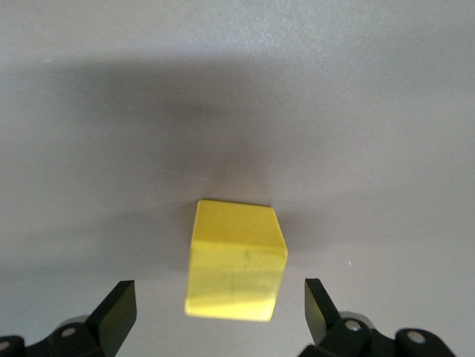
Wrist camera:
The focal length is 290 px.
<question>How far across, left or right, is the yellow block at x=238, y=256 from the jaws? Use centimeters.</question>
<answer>Right: 1.0 centimeters</answer>
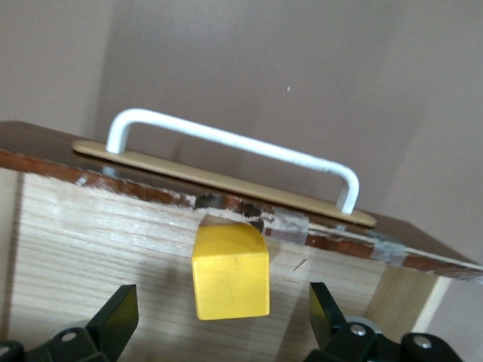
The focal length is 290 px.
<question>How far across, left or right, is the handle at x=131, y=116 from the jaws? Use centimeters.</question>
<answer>Left: 5.6 centimeters</answer>
